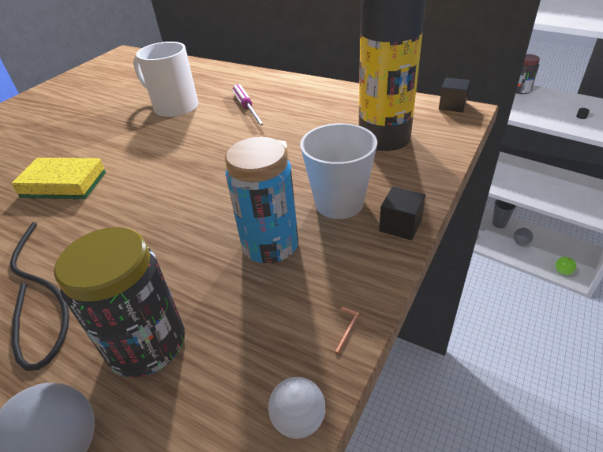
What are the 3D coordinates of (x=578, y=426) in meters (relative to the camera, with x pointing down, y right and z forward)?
(0.542, 0.750, 1.195)

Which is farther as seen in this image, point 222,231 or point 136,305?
point 222,231

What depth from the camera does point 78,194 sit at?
58.0cm

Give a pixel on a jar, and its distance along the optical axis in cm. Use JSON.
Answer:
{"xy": [121, 300], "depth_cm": 32.0}

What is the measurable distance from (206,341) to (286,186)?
16.2 cm

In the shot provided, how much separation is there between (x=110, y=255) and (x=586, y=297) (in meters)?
1.635

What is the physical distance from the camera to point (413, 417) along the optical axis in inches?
48.94

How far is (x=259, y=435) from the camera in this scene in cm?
33.9

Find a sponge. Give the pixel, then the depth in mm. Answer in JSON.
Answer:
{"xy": [59, 178], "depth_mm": 582}

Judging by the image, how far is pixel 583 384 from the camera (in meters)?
1.280

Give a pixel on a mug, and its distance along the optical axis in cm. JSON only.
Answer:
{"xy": [166, 78], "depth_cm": 70.3}

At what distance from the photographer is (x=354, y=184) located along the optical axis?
0.482 meters

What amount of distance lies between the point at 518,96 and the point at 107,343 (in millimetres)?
1465

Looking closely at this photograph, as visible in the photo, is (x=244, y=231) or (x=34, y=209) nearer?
(x=244, y=231)

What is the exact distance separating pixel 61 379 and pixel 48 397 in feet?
0.294

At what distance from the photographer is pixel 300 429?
1.025 feet

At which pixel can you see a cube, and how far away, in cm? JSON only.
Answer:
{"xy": [454, 95], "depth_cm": 67.5}

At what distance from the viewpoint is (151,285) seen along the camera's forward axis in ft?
1.109

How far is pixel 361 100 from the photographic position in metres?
0.601

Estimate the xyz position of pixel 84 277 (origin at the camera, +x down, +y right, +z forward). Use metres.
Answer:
(0.036, -0.154, 0.314)

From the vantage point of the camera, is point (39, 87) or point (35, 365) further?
point (39, 87)
